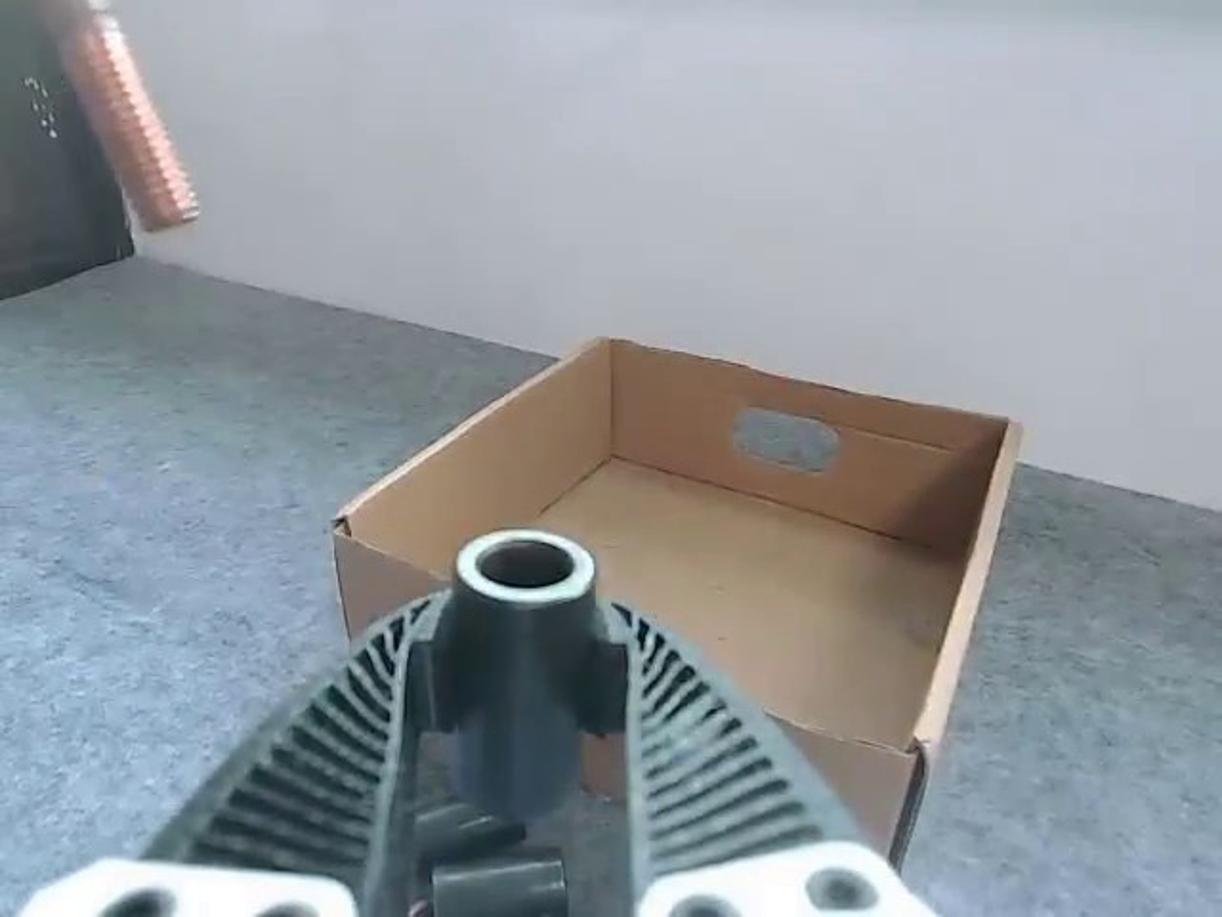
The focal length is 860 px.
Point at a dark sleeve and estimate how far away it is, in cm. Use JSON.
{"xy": [522, 660], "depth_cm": 11.3}
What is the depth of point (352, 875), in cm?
7.9
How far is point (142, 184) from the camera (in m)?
0.114
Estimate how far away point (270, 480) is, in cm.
43.4
